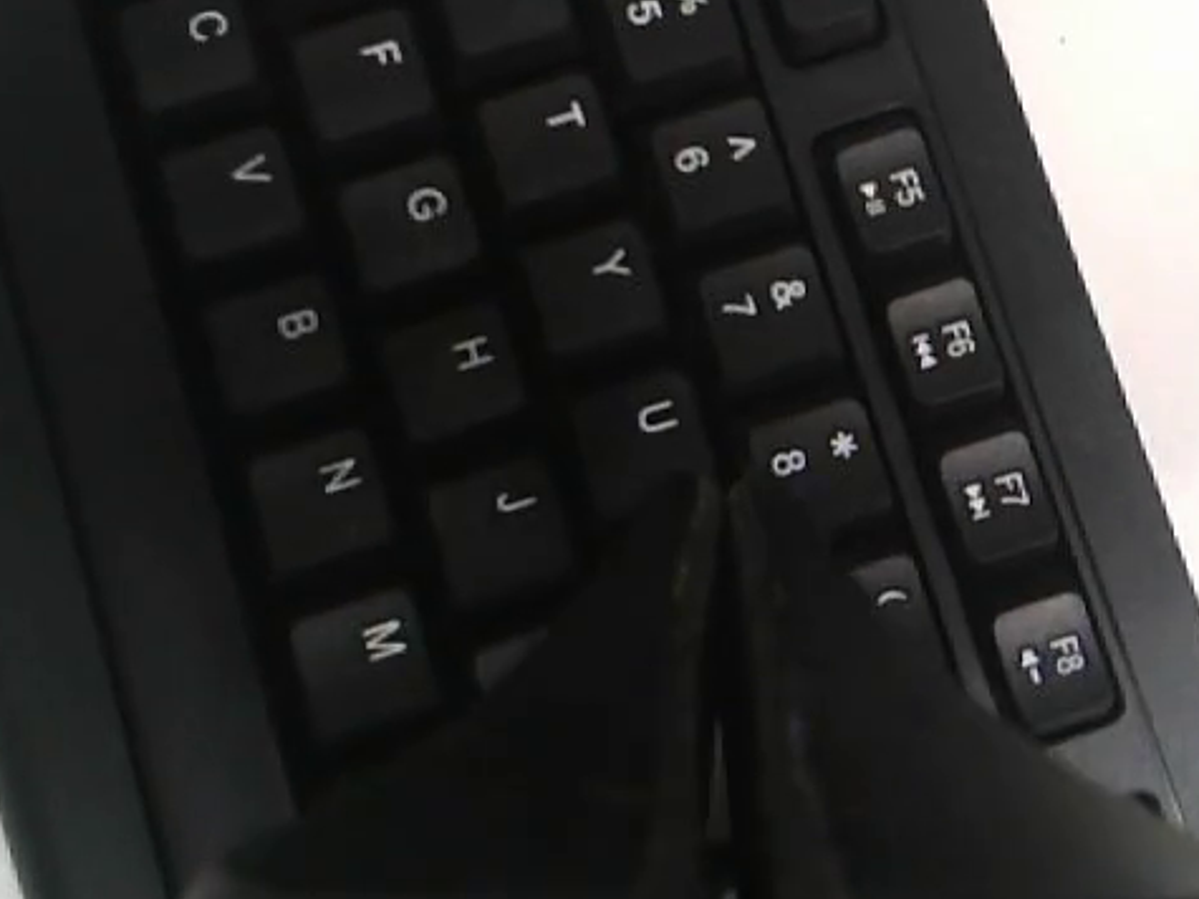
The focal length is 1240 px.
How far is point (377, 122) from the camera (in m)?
0.151
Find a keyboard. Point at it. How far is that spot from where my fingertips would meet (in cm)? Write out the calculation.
Where the fingertips would meet: pixel (723, 632), depth ≈ 12.0 cm
Keyboard: pixel (470, 155), depth ≈ 15.3 cm
Ahead = object depth - fingertip depth = 15.3 - 12.0 = 3.3 cm
Right of the fingertips ≈ -3.1 cm
Down from the fingertips ≈ -4.9 cm
Total distance = √(ahead² + right² + down²) = √(3.3² + (-3.1)² + (-4.9)²) = 6.7 cm
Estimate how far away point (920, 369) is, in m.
0.148
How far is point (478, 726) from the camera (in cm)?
7.2
